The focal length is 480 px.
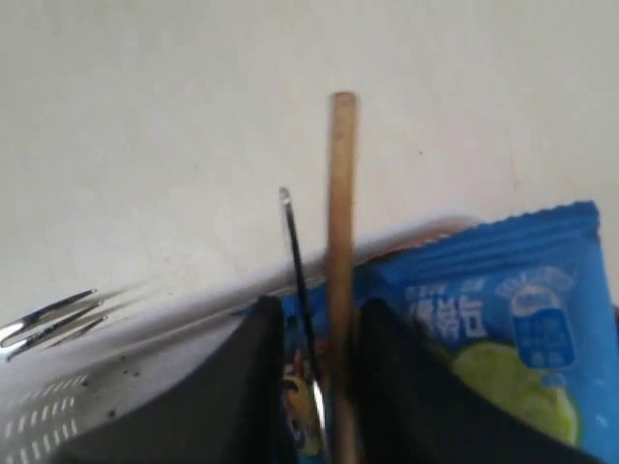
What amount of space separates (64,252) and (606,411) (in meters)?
0.18

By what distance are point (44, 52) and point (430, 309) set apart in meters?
0.19

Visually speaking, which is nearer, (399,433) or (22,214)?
(399,433)

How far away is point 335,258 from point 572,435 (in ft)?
0.41

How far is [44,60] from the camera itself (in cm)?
20.0

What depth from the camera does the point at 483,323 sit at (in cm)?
9.6

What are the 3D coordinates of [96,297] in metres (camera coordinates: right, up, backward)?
(-0.083, -0.033, -0.188)

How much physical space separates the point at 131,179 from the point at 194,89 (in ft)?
0.16

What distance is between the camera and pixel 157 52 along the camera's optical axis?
0.21 m

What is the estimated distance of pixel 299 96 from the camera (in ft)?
0.72

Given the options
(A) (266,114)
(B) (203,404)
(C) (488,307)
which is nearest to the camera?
(B) (203,404)

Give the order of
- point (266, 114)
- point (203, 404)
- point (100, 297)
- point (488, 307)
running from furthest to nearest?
point (266, 114), point (100, 297), point (488, 307), point (203, 404)

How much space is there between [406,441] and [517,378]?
0.124 ft

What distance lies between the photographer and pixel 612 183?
24.5 centimetres

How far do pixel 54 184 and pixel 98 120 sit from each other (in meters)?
0.03

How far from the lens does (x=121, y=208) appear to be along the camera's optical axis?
7.72 inches

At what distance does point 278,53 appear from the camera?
22.1 centimetres

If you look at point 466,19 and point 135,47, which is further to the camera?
point 466,19

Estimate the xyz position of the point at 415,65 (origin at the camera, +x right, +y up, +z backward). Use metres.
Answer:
(0.052, 0.072, -0.234)

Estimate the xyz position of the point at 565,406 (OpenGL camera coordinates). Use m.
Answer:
(0.046, -0.035, -0.086)

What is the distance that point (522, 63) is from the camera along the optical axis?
9.71 inches

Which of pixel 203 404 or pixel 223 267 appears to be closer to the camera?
pixel 203 404

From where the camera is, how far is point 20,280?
0.18 meters
